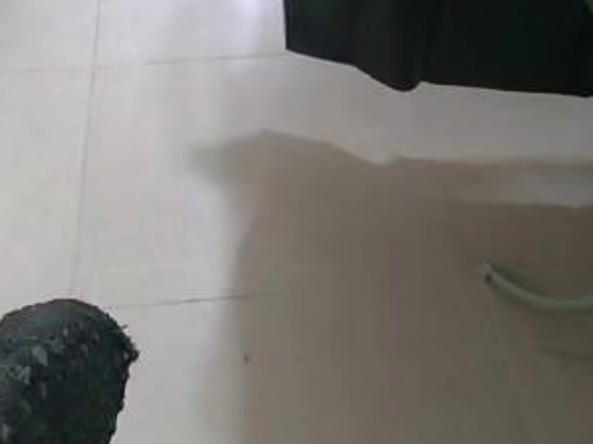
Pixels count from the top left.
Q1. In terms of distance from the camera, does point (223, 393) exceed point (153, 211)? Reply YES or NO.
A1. NO.

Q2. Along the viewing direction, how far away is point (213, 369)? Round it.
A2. The depth at point (213, 369) is 37 in.

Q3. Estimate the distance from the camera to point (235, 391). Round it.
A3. The depth at point (235, 391) is 36 in.

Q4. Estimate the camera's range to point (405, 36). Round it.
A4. Seen from the camera, point (405, 36) lies at a depth of 36 in.

